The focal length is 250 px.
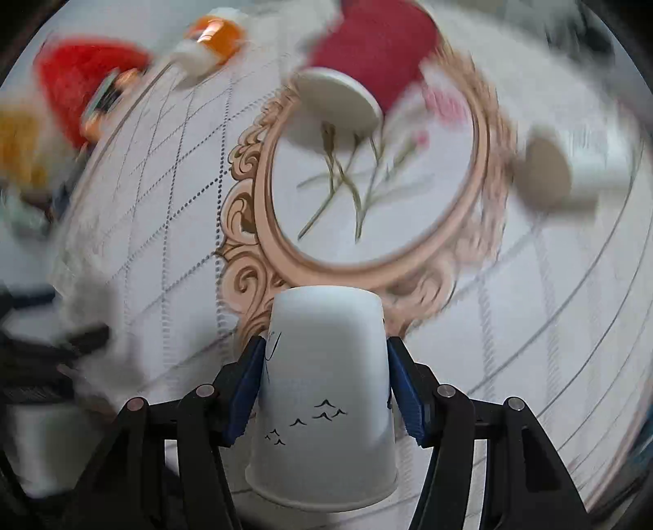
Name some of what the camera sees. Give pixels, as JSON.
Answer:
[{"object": "orange-and-white bottle", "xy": [209, 49]}]

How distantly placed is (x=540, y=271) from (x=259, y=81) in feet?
1.046

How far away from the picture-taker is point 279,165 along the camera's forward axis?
182 mm

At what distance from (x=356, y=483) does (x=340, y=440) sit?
0.060 feet

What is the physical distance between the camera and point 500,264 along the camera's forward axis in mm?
141

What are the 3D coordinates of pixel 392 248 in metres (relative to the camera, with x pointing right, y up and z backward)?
(0.044, 0.018, -0.157)

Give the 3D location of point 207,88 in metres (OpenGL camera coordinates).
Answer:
(-0.146, 0.236, -0.224)

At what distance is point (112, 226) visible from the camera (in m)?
0.219

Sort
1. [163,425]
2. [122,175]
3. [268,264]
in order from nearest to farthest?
[163,425] → [268,264] → [122,175]

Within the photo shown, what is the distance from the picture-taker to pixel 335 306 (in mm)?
93

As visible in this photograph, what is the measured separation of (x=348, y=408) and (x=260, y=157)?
0.189 m

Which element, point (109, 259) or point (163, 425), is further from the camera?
point (109, 259)

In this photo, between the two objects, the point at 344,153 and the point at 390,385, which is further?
the point at 344,153

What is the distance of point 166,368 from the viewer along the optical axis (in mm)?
176

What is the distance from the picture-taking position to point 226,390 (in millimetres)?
74

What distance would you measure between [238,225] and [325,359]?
134mm

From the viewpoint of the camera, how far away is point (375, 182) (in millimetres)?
166

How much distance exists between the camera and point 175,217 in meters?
0.195
